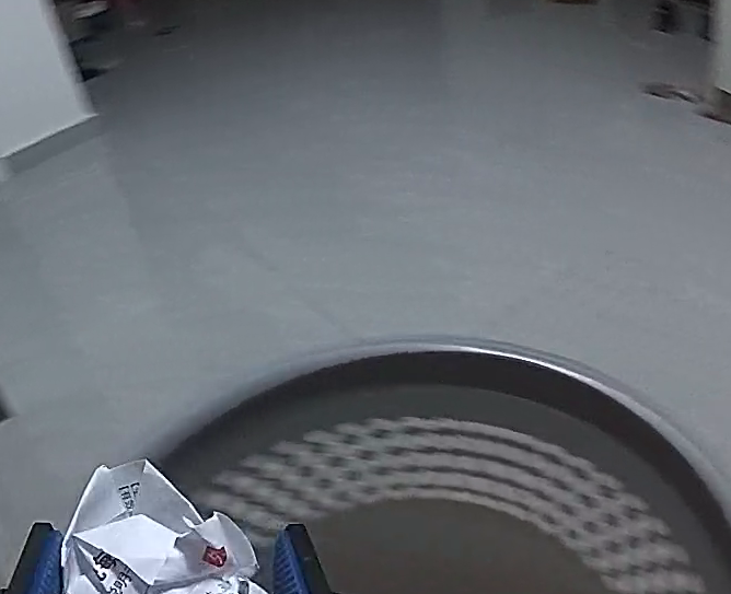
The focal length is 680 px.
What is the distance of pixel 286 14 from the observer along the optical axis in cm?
314.5

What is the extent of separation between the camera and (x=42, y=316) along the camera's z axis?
1469 millimetres

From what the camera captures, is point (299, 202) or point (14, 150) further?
point (14, 150)

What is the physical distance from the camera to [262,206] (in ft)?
5.702

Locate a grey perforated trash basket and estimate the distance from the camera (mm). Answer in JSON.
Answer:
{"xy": [700, 512], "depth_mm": 216}

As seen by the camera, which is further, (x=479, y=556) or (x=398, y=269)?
(x=398, y=269)

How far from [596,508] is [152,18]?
3.855 meters

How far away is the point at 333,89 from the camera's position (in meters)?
2.299

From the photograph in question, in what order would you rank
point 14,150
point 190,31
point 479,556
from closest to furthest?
point 479,556 < point 14,150 < point 190,31

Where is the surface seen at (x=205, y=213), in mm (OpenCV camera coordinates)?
(-416, -224, 1744)

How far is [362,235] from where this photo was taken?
1.591 meters

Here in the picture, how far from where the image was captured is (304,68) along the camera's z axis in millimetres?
2506

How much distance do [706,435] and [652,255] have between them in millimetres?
509

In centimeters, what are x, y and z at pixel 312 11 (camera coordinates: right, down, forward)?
(-18.4, -141.8, 314.6)

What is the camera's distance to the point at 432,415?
0.928 feet

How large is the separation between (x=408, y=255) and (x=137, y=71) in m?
1.876

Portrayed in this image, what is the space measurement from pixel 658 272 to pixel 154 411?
1116 mm

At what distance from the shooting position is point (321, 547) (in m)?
0.306
